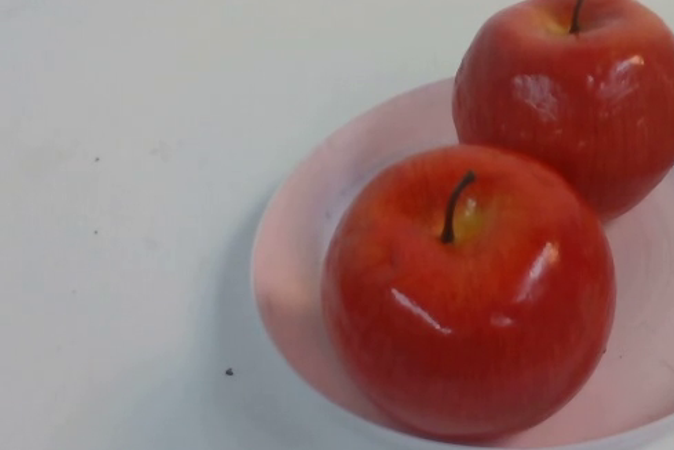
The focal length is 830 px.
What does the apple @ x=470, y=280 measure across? about 81 millimetres
